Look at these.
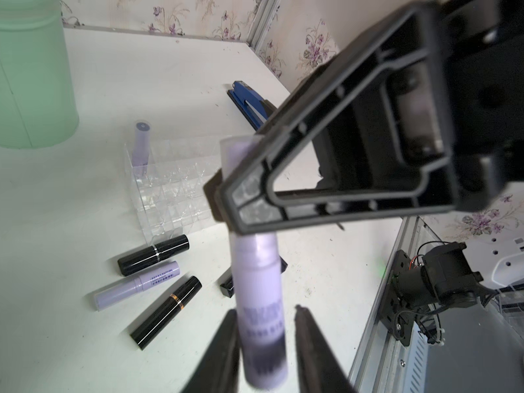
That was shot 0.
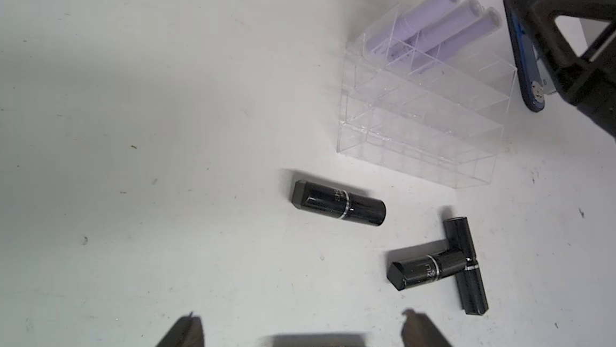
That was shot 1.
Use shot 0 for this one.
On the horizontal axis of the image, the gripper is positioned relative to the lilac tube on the right.
